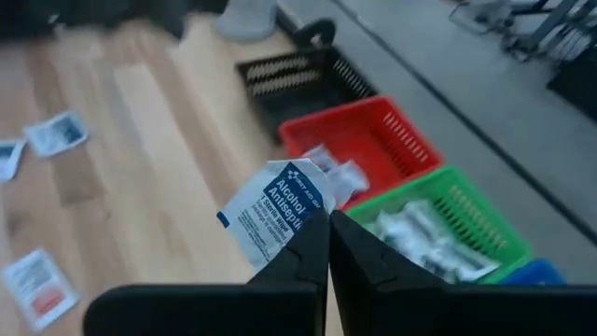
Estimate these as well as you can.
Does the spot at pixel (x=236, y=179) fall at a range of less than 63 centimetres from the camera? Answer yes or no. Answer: yes
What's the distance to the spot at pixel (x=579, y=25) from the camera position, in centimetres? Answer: About 214.4 centimetres from the camera.
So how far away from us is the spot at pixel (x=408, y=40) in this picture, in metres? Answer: Roughly 2.201 metres.
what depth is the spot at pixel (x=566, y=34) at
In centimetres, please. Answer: Somewhere near 232.6 centimetres.
